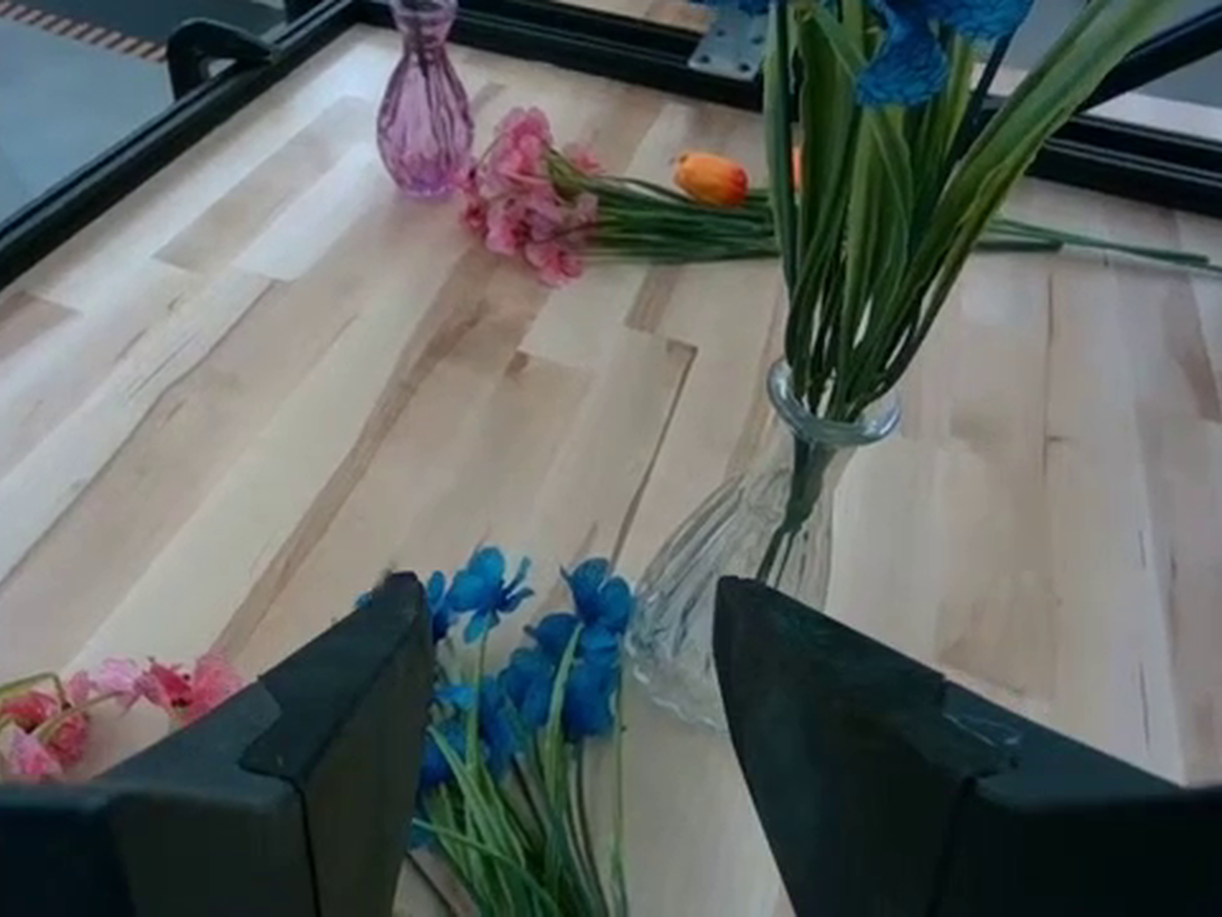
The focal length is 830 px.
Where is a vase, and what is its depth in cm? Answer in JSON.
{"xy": [757, 533], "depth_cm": 25.9}
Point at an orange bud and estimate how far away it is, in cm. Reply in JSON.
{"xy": [711, 177], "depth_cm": 49.7}
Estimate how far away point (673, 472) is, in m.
0.38
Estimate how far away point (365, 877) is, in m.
0.07
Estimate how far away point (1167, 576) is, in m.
0.36
